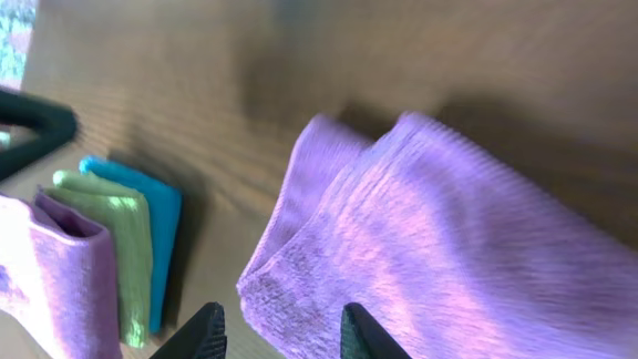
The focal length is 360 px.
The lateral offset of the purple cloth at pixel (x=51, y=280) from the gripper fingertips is 15.6 cm left.
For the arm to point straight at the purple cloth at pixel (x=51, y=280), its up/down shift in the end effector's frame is 8.1 cm down.
